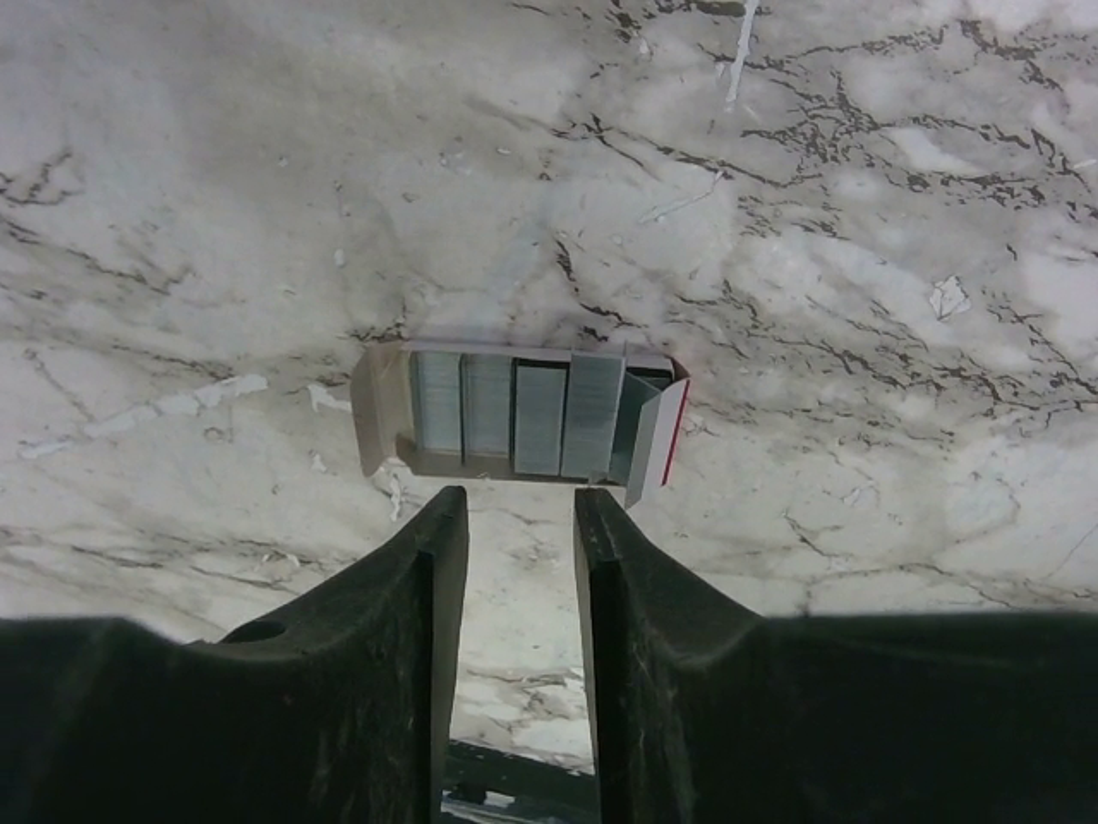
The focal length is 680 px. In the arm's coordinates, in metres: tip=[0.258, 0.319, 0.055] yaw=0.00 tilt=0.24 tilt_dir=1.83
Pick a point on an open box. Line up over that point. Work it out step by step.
Open box: at (369, 412)
Going straight down, the gripper lands at: (530, 418)
Gap right in the picture: about -0.042 m
Gap up in the picture: about -0.001 m
Picture right, in the arm's axes = (cos(yaw), sin(yaw)) = (cos(0.00), sin(0.00)) = (1.000, 0.000)
Picture up, in the arm's axes = (-sin(yaw), cos(yaw)) = (0.000, 1.000)
Move = gap right * picture right + gap up * picture up = -0.042 * (1.000, 0.000) + (-0.001) * (0.000, 1.000) = (-0.042, -0.001) m
Target = tip + move = (0.258, 0.319) + (-0.042, -0.001) = (0.216, 0.318) m
Distance to move = sqrt((-0.042)^2 + (-0.001)^2) = 0.042 m
Lined up before the move (within 0.02 m)? 0.042 >= 0.02, so no
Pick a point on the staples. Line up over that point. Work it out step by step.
Staples: at (515, 418)
Going straight down, the gripper lands at: (530, 418)
Gap right in the picture: about -0.004 m
Gap up in the picture: about -0.001 m
Picture right, in the arm's axes = (cos(yaw), sin(yaw)) = (cos(0.00), sin(0.00)) = (1.000, 0.000)
Picture up, in the arm's axes = (-sin(yaw), cos(yaw)) = (0.000, 1.000)
Move = gap right * picture right + gap up * picture up = -0.004 * (1.000, 0.000) + (-0.001) * (0.000, 1.000) = (-0.004, -0.001) m
Target = tip + move = (0.258, 0.319) + (-0.004, -0.001) = (0.254, 0.318) m
Distance to move = sqrt((-0.004)^2 + (-0.001)^2) = 0.004 m
Lined up before the move (within 0.02 m)? 0.004 < 0.02, so yes
